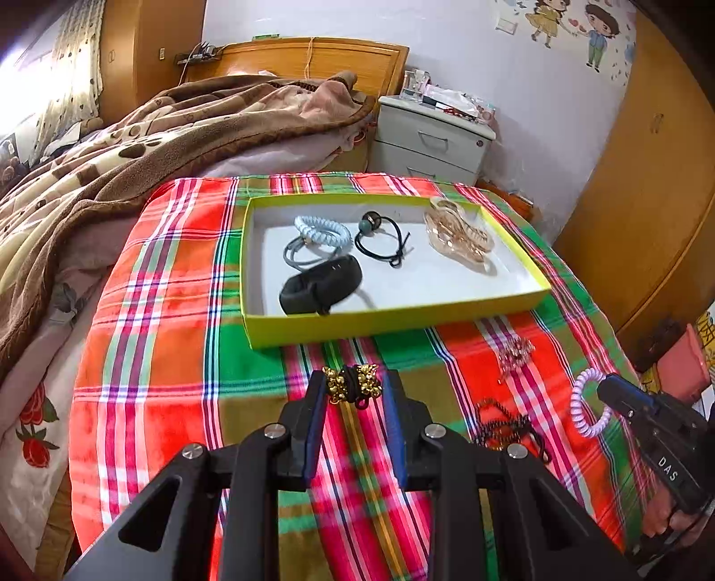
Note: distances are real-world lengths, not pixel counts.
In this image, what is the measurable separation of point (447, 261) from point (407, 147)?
736 mm

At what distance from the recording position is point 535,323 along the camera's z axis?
0.771ft

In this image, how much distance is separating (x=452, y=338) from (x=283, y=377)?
5.07 inches

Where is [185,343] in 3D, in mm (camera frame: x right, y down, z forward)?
(-115, 25, 162)

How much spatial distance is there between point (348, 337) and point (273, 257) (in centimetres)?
10.2

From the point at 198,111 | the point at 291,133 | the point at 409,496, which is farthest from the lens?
the point at 198,111

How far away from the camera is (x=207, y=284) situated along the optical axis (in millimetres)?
200

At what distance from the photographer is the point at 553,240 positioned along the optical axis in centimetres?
118.0

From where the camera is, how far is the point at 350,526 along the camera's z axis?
0.369 ft

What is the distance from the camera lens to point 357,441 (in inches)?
5.75

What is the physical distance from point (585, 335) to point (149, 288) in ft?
1.470

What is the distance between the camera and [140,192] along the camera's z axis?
31.8 centimetres

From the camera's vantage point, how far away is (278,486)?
0.200 ft

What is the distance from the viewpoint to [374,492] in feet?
0.418

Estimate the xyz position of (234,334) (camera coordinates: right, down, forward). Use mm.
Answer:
(-82, 18, 176)

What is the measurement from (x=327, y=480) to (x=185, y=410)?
92 millimetres

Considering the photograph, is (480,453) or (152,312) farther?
(152,312)

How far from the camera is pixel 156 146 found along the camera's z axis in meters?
0.481

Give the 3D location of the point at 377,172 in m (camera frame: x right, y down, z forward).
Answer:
(0.087, -0.486, 0.903)

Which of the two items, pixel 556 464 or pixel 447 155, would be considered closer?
pixel 556 464

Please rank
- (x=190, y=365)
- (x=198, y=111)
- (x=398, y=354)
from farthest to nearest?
(x=198, y=111)
(x=398, y=354)
(x=190, y=365)

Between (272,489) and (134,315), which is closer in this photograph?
(272,489)

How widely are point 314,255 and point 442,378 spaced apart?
0.483 ft
